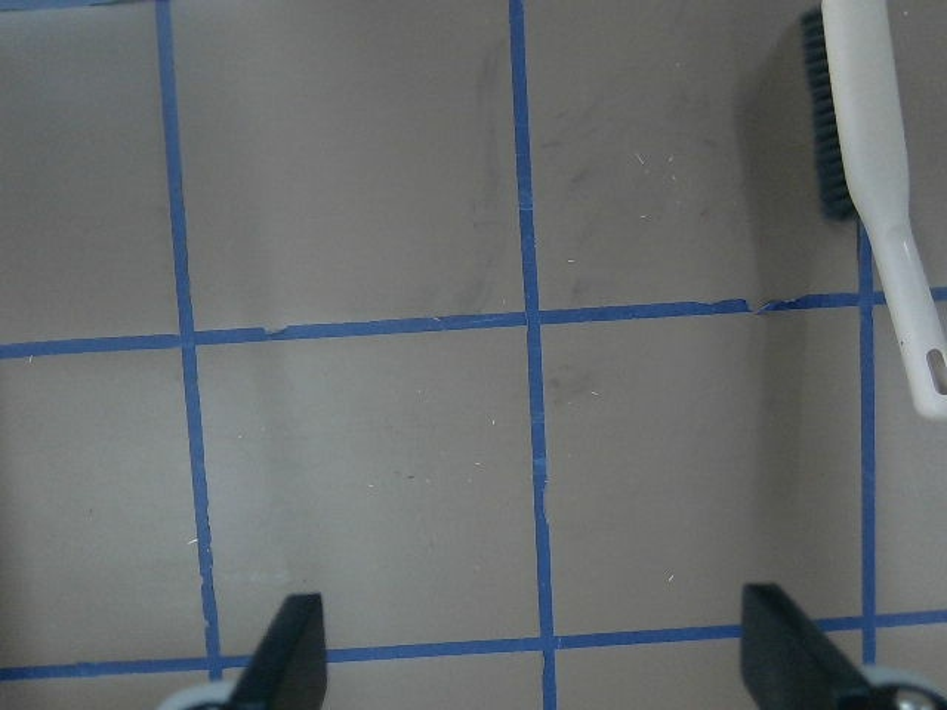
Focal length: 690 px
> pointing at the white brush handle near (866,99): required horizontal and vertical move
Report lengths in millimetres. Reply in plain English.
In the wrist camera view, aligning the jaws with the white brush handle near (866,99) takes a move of 227 millimeters right and 189 millimeters up.
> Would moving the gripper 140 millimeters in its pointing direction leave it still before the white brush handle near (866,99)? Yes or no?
Yes.
